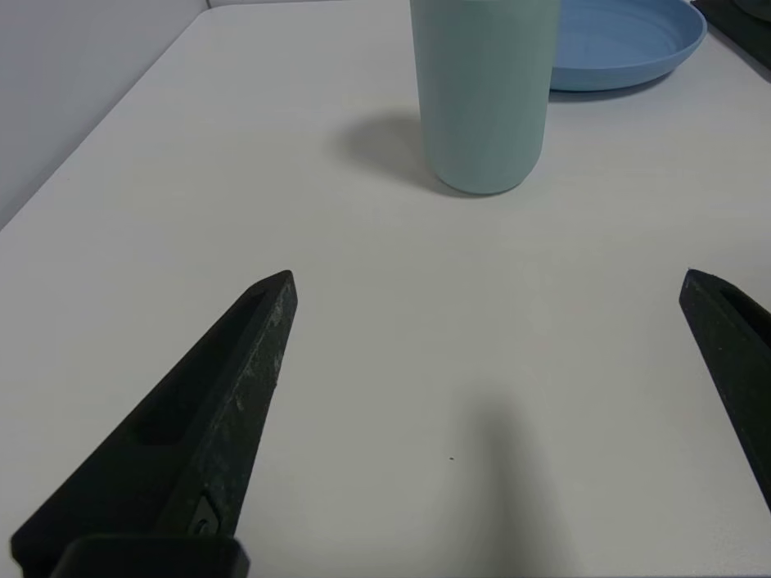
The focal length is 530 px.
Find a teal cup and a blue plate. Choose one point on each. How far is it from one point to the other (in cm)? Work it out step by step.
Teal cup: pixel (484, 39), depth ≈ 22.7 cm
Blue plate: pixel (627, 42), depth ≈ 42.7 cm
Gap in the image plane ≈ 16.3 cm
Depth gap = 42.7 - 22.7 = 20.0 cm
Straight-line distance = √(gap in the image plane² + depth gap²) = √(16.3² + 20.0²) = 25.8 cm
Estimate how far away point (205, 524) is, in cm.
7.4
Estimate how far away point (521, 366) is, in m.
0.214
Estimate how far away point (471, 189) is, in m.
0.290
